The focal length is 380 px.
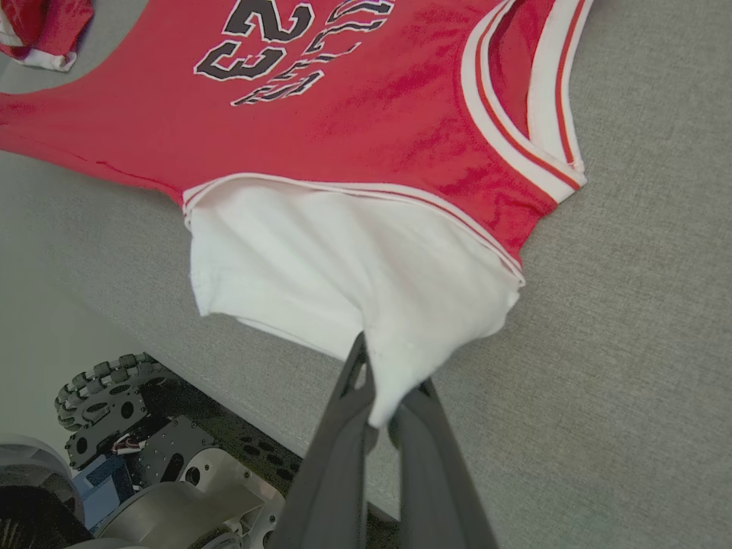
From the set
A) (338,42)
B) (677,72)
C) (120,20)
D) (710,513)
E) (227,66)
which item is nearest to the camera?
(710,513)

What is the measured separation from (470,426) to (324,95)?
214 mm

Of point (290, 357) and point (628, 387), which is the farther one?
point (290, 357)

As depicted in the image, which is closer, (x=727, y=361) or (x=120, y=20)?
(x=727, y=361)

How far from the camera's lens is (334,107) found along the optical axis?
0.236m

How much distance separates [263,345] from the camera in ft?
0.785

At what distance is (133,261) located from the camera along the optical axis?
296mm

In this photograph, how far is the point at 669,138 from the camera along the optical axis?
0.192 metres

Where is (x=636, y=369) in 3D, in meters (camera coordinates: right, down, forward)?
(0.125, 0.044, 0.169)

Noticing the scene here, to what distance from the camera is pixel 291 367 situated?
22.8 centimetres

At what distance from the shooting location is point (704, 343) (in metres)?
0.163

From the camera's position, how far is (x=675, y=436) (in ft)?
0.515

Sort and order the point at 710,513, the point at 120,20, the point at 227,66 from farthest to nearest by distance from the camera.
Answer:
1. the point at 120,20
2. the point at 227,66
3. the point at 710,513

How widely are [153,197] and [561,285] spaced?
0.296m

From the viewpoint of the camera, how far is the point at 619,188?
192 millimetres

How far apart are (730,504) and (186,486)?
0.479 meters

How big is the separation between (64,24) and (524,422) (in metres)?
0.572

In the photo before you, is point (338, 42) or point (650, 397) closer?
point (650, 397)

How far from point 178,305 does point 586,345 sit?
0.260 meters

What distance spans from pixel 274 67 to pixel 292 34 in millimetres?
32

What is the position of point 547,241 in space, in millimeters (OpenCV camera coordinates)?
(95, -17, 195)

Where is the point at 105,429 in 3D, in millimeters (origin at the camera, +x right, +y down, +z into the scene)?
(-377, 225, 542)

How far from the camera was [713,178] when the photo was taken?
182 millimetres
